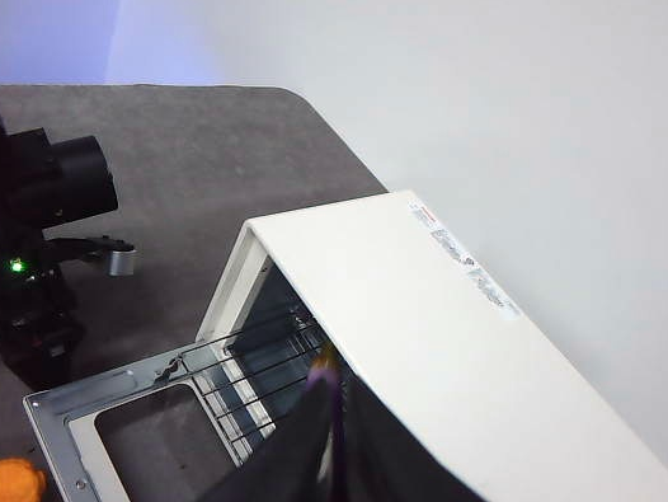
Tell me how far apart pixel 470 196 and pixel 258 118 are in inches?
14.87

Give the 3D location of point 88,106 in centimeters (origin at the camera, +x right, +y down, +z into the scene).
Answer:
(-34.1, -20.1, 80.3)

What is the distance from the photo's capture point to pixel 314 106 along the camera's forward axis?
1.061 meters

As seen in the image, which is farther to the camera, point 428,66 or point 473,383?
point 428,66

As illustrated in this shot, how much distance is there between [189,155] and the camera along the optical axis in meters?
0.821

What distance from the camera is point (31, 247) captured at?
1.348ft

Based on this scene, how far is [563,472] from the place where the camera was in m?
0.405

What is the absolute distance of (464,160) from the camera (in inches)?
33.55

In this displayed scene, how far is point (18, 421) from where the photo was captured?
0.480 metres

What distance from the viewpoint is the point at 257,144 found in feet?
3.000

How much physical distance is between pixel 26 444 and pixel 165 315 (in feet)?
0.600

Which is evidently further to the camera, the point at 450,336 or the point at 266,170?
the point at 266,170

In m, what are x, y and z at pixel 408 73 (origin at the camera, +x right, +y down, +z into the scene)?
(0.115, -0.275, 0.890)

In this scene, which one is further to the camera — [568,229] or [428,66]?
[428,66]

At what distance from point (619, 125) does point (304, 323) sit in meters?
0.441

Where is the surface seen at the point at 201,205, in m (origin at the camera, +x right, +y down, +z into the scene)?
(-0.175, -0.060, 0.757)

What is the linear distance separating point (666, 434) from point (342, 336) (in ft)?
1.768

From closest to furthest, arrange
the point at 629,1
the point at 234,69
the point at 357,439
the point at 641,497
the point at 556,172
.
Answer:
the point at 357,439 → the point at 641,497 → the point at 629,1 → the point at 556,172 → the point at 234,69

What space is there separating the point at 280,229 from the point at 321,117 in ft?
2.074

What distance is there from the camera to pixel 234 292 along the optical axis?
1.662 ft

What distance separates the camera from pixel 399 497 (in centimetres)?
7.4

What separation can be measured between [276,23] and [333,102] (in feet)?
0.674

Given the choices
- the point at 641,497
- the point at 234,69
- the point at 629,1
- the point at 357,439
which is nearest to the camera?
the point at 357,439
